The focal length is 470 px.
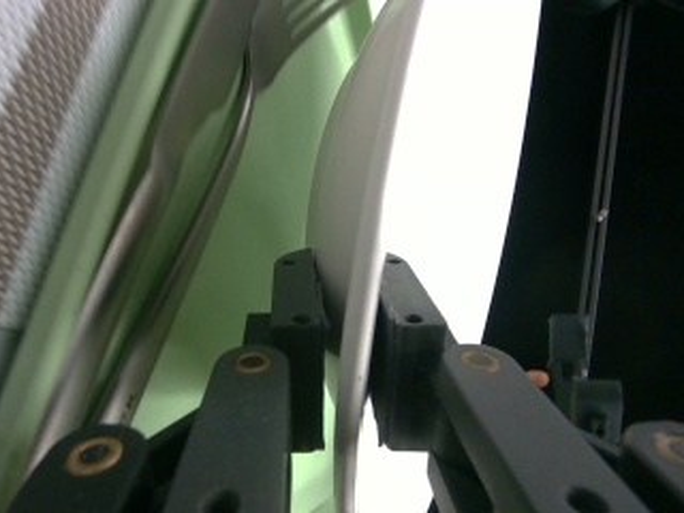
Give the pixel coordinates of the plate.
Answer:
(360, 214)

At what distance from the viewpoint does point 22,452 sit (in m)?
0.074

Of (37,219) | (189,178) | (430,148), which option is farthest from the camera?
(430,148)

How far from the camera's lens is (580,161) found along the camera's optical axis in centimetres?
114.4

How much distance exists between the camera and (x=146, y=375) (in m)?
0.108

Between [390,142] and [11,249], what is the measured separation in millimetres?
64

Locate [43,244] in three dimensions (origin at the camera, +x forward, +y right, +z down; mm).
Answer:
(77, -53, -2)

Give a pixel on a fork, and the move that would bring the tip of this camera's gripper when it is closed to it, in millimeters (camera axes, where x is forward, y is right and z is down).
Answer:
[274, 43], offset (34, -21, -76)

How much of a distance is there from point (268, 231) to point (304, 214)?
0.039m

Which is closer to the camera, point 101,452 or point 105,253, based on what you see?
point 101,452

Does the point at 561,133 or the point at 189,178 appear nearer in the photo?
the point at 189,178

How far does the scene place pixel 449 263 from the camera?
0.705ft

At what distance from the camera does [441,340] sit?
75 mm

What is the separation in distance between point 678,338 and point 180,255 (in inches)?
46.35

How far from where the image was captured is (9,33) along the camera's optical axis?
6.7cm

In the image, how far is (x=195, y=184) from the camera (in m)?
0.118

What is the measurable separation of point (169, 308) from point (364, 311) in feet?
0.196

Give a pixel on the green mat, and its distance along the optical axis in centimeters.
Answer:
(274, 214), 18.0 centimeters

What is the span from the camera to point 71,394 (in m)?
0.086

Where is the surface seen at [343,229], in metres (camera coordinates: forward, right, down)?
(0.087, 0.000, -0.005)
